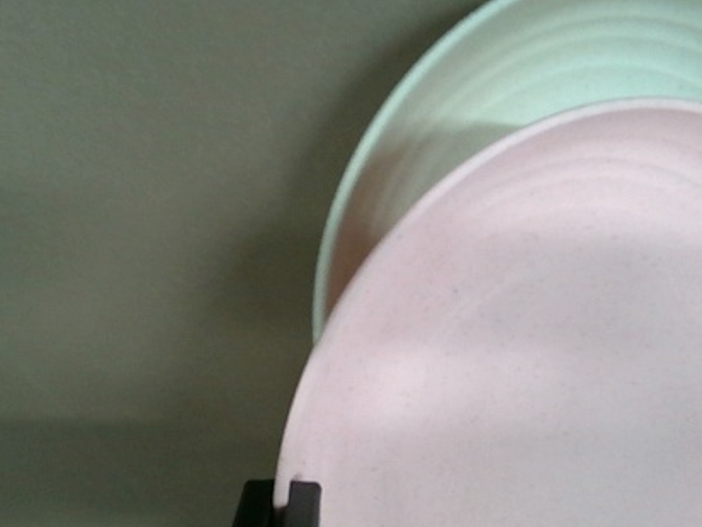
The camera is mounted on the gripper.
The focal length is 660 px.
Q: Please tell me the depth of the pink plate at pixel column 588, row 410 as seen from the camera.
A: 201 millimetres.
Q: If I drew a straight line from the spot at pixel column 682, row 413 to the beige plate at pixel column 588, row 34, how long would it be?
A: 120 millimetres.
Q: What is the direct line distance between the spot at pixel column 143, row 439 and the pink plate at pixel column 588, row 410?
A: 137 millimetres.
Q: Work out how far the spot at pixel column 318, row 19 is from the spot at pixel column 398, row 402.
A: 112 millimetres.
Q: what is distance of the spot at pixel column 486, row 327 to the camera
A: 188 millimetres.
Q: What's the range from the camera to the beige plate at pixel column 588, row 34?
A: 204 millimetres.
Q: Kindly provide the distance between the spot at pixel column 486, row 327 and the spot at pixel column 483, row 403.
A: 23 millimetres.
Q: For this image, determine the depth of the spot at pixel column 318, row 19.
A: 195 millimetres.
